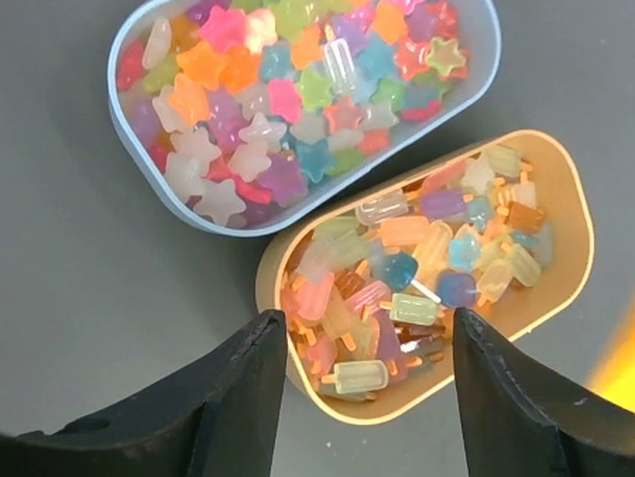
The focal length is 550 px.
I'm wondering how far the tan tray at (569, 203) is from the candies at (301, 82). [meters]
0.168 meters
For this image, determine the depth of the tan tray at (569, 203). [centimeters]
30.9 centimeters
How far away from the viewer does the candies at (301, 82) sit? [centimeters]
26.9 centimeters
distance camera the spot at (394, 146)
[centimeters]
26.1 centimeters
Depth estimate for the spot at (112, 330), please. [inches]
9.9 inches
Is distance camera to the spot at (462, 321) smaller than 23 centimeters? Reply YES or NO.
YES
